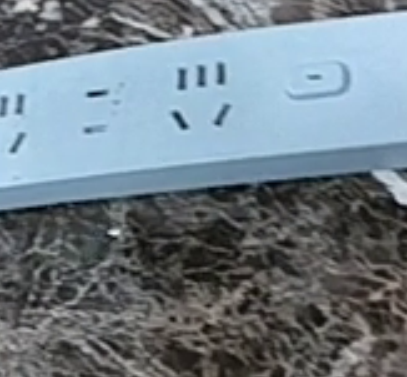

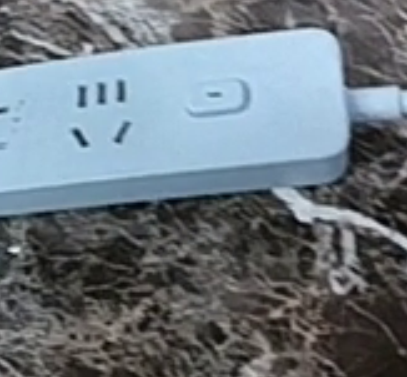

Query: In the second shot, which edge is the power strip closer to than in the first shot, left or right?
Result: Left.
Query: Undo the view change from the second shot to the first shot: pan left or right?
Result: Right.
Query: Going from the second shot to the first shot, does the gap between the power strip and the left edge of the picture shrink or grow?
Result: Grow.
